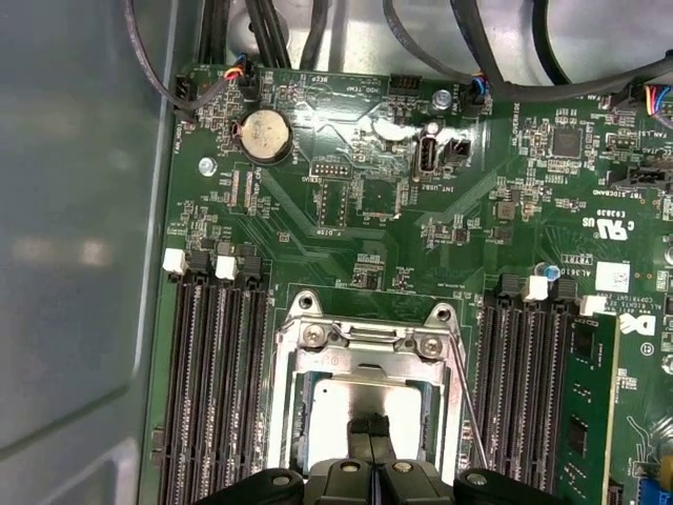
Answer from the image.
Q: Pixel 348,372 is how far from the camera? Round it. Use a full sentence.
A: The distance from the camera to pixel 348,372 is 0.16 metres.
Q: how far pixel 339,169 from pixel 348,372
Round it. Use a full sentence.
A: The segment joining pixel 339,169 and pixel 348,372 has a length of 0.08 metres.
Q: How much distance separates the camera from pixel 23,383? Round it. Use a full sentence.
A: The range from the camera to pixel 23,383 is 0.11 metres.
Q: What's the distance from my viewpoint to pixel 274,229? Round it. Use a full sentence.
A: In camera coordinates, pixel 274,229 has a depth of 0.17 metres.
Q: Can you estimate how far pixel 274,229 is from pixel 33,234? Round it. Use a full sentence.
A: The distance from pixel 33,234 to pixel 274,229 is 0.08 metres.
